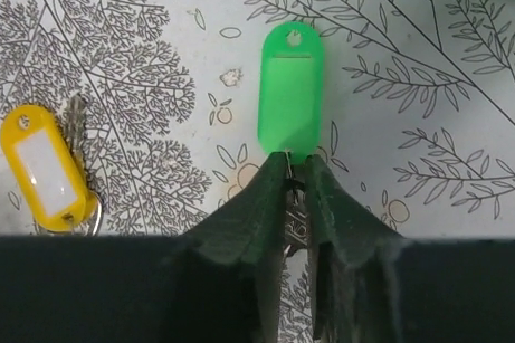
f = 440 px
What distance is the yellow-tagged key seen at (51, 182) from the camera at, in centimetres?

15.3 centimetres.

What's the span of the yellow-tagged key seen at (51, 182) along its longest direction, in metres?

0.047 metres.

